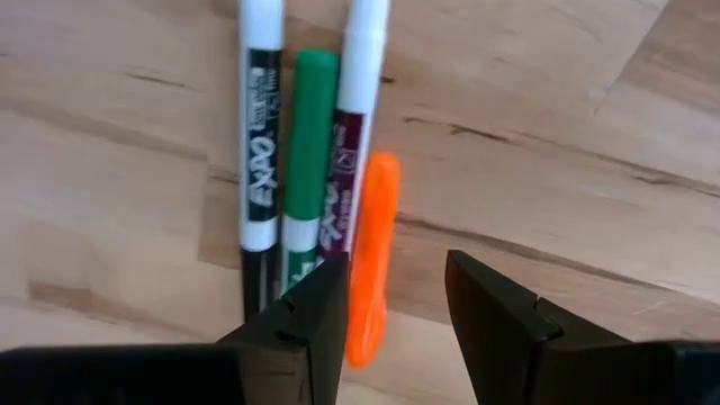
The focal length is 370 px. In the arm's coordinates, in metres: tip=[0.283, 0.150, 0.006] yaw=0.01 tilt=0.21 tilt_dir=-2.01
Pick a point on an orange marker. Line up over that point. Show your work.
Orange marker: at (380, 187)
Spot straight below the gripper: (402, 239)
Gap right in the image: about -0.008 m
Gap up in the image: about 0.020 m
Image right, in the arm's axes = (cos(yaw), sin(yaw)) = (cos(0.01), sin(0.01)) = (1.000, 0.010)
Image up, in the arm's axes = (-sin(yaw), cos(yaw)) = (-0.010, 1.000)
Move = gap right * image right + gap up * image up = -0.008 * (1.000, 0.010) + 0.020 * (-0.010, 1.000) = (-0.008, 0.020) m
New position = tip + move = (0.283, 0.150) + (-0.008, 0.020) = (0.275, 0.170) m
Distance to move = sqrt((-0.008)^2 + 0.020^2) = 0.022 m
Lined up to begin with (within 0.02 m)? 0.022 >= 0.02, so no
